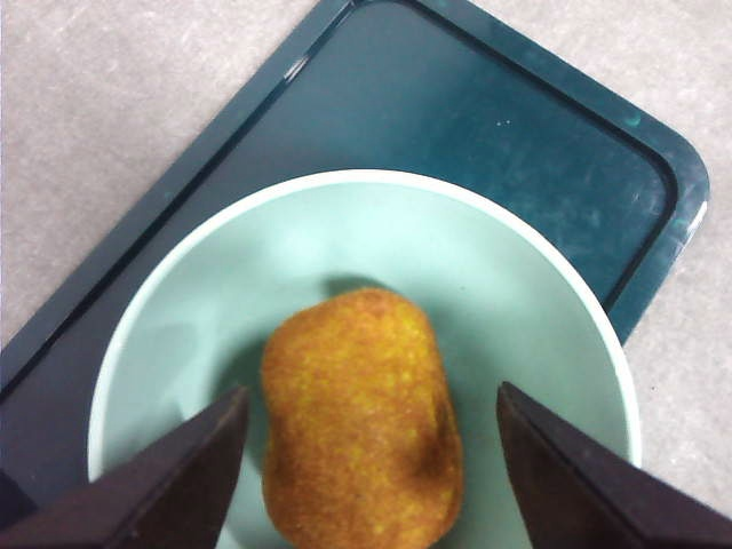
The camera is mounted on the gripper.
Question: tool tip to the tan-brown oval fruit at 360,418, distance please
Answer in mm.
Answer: 9 millimetres

